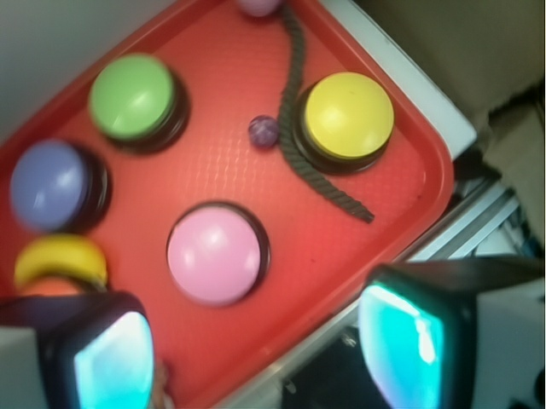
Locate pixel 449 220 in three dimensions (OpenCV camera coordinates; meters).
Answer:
(0.168, 0.010, 0.240)

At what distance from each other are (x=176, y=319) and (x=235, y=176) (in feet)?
0.44

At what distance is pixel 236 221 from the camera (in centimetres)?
21.7

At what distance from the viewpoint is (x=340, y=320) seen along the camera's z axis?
9.06 inches

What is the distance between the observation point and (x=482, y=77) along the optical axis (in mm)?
223

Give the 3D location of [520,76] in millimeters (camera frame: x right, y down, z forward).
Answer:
(204, -103, 193)

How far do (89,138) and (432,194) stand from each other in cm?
31.3

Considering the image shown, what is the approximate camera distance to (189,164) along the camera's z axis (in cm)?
25.2

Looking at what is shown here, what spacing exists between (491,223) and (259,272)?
212 millimetres

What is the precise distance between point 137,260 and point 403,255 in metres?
0.23

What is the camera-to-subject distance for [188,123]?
10.04 inches

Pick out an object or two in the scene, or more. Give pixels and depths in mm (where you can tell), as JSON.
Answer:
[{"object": "pink button", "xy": [213, 253], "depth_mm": 215}, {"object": "dark rope", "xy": [287, 130]}, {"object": "purple button", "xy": [49, 183], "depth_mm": 221}, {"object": "purple ball", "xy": [264, 131], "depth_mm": 235}, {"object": "yellow button", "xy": [347, 115], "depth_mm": 214}]

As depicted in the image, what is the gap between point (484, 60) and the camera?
0.21 meters

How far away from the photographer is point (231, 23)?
26.4 cm

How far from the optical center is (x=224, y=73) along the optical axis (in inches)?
10.20
